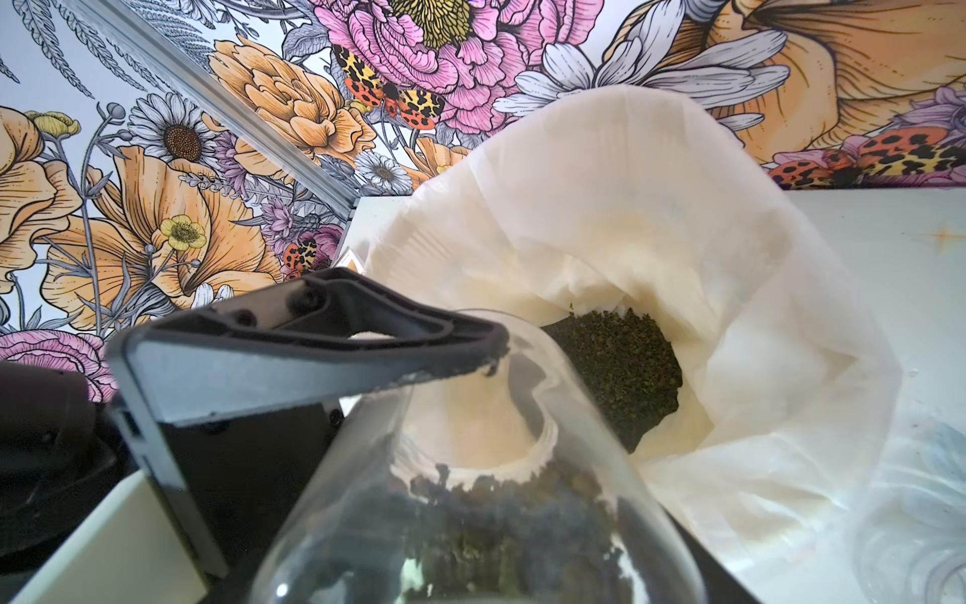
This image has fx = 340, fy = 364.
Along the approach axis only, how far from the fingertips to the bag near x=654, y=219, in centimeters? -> 20.6 cm
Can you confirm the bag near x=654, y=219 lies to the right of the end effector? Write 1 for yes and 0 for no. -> 1
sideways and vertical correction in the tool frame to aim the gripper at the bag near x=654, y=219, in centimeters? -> right 13.8 cm; up 3.3 cm
